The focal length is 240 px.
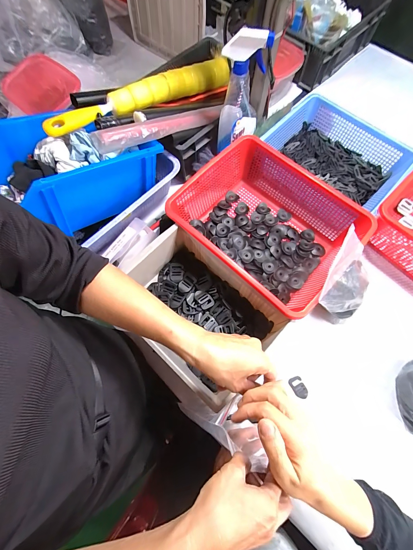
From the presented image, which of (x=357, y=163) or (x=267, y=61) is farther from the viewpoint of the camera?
(x=357, y=163)

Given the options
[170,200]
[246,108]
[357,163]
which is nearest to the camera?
[170,200]

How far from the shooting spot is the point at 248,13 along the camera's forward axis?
0.507 m

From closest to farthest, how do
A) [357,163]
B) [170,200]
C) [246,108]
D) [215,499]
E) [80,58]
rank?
1. [215,499]
2. [170,200]
3. [246,108]
4. [357,163]
5. [80,58]

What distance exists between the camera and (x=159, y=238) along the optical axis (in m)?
0.462

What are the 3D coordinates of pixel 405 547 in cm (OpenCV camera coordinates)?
(20.3, 27.8, 24.5)

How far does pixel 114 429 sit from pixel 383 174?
31.04 inches

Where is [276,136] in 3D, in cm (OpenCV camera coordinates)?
(17.3, -34.4, 59.5)

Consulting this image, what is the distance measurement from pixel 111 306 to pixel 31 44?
0.930 metres

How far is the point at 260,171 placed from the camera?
23.16 inches

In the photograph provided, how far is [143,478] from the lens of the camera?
570 mm

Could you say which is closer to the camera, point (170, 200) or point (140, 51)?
point (170, 200)

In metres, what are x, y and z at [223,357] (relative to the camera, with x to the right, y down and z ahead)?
(0.020, 0.094, 0.274)

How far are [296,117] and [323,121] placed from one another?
0.095 meters

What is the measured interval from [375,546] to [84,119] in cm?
75.9

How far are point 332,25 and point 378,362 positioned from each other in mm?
852

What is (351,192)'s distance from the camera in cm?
60.1

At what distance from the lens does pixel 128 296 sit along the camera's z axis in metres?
0.290

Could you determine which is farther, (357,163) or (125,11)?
(125,11)

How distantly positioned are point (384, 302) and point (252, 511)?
1.688 feet

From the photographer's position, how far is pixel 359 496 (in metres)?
0.268

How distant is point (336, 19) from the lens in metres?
0.626

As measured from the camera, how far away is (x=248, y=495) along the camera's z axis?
22.6 centimetres
